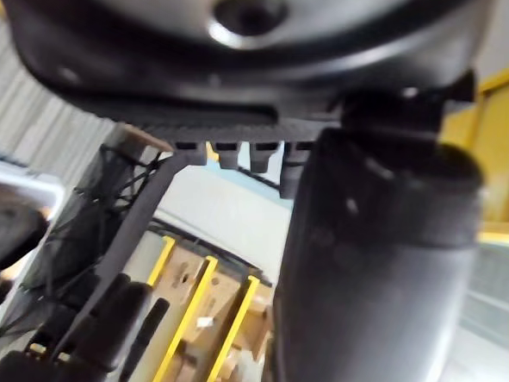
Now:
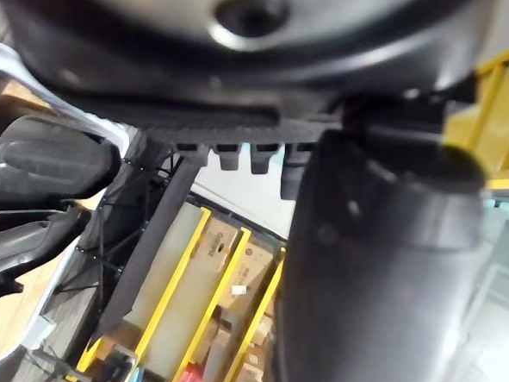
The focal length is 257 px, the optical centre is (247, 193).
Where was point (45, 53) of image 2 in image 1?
moved
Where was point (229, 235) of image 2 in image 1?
[194, 265]
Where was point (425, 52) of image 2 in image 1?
moved
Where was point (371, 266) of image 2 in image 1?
moved
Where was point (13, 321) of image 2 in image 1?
out of view
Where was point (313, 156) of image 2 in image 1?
on the gripper
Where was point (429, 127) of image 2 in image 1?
on the gripper
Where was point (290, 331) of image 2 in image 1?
on the gripper
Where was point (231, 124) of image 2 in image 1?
on the gripper
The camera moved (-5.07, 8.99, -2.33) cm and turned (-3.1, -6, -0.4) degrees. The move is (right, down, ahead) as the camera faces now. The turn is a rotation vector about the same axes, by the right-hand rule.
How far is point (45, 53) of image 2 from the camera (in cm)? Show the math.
Same point in image 1: it moved, so can't triangulate
Estimated depth ≈ 5.4 cm
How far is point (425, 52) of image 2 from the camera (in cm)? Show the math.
Same point in image 1: it moved, so can't triangulate
Estimated depth ≈ 4.9 cm
